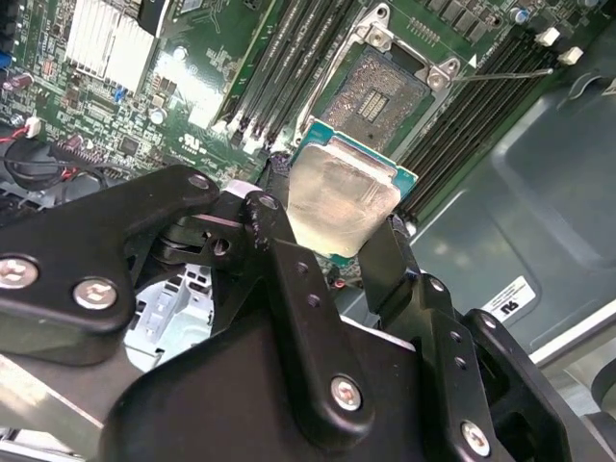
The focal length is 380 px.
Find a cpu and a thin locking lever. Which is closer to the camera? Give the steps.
Cpu: pixel (339, 196), depth ≈ 14.4 cm
Thin locking lever: pixel (512, 75), depth ≈ 23.5 cm
Depths: 14.4 < 23.5
Closer to the camera: cpu
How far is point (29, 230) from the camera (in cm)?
6.4
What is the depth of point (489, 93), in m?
0.25
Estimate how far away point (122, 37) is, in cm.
22.3
